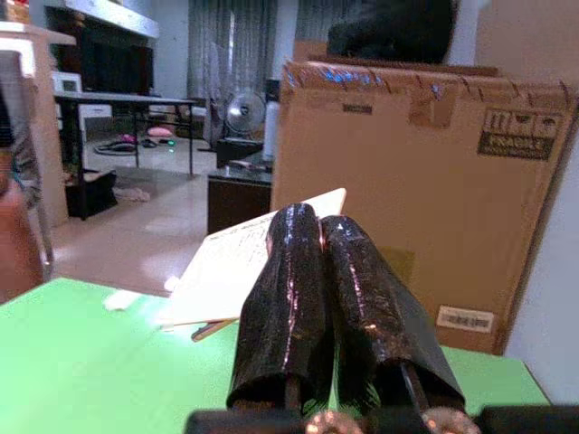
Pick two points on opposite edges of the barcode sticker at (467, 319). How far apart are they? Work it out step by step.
Physical size ≈ 6.9 cm
Edge pixels: (438, 315), (493, 323)
Size in pixels = √((493 − 438)² + (323 − 315)²) = 56 px
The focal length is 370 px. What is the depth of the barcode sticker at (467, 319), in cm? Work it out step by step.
Depth = focal length × physical size ÷ size in pixels = 370 × 6.9 ÷ 56 = 45.6 cm
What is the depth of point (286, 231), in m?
0.081
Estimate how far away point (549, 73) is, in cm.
45.9
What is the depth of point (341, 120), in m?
0.431
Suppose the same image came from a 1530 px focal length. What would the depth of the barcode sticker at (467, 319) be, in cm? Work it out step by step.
Depth = focal length × physical size ÷ size in pixels = 1530 × 6.9 ÷ 56 = 188.5 cm
